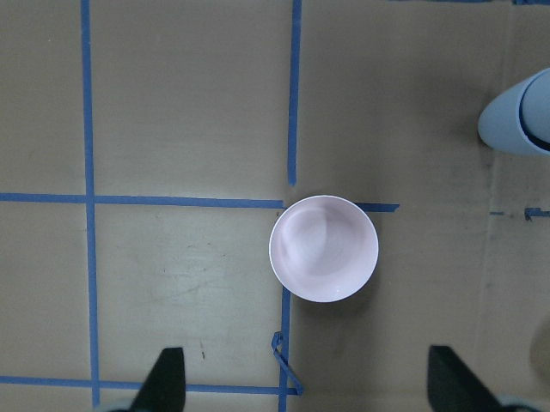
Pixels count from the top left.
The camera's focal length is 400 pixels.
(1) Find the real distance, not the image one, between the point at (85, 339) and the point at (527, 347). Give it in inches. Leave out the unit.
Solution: 21.9
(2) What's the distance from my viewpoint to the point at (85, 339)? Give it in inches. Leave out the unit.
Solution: 19.8
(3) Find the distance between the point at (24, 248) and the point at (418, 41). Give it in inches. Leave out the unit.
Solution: 20.9
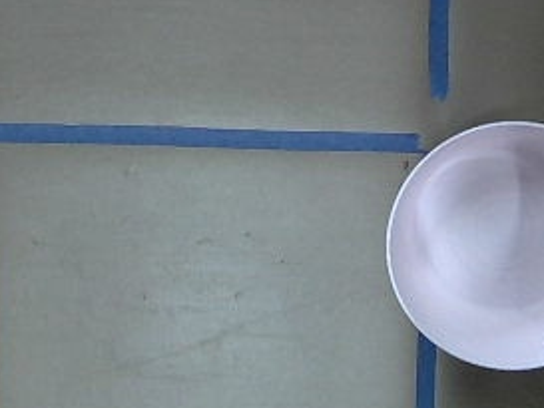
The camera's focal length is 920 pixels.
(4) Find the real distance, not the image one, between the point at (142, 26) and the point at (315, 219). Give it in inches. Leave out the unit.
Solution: 5.2
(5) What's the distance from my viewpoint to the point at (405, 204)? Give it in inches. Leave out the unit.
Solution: 17.8
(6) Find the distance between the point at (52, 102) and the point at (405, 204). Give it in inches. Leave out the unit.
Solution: 7.5
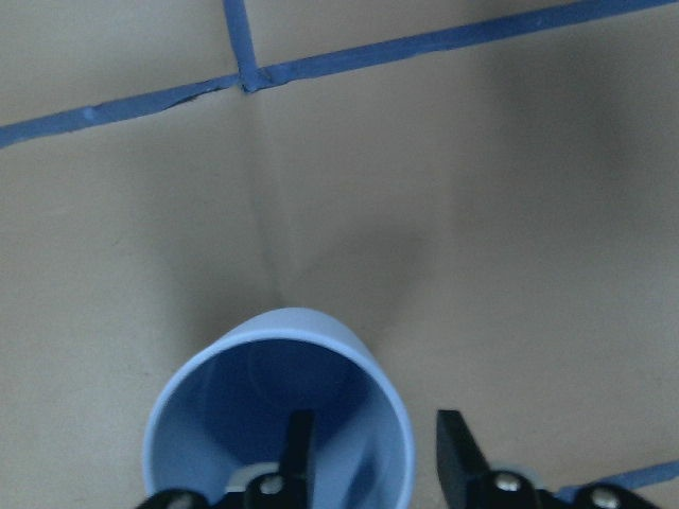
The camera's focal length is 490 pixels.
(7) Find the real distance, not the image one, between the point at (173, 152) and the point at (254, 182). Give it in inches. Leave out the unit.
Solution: 1.6
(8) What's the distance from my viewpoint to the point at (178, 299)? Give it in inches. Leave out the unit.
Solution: 9.5
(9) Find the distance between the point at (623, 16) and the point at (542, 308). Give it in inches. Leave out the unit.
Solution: 5.7
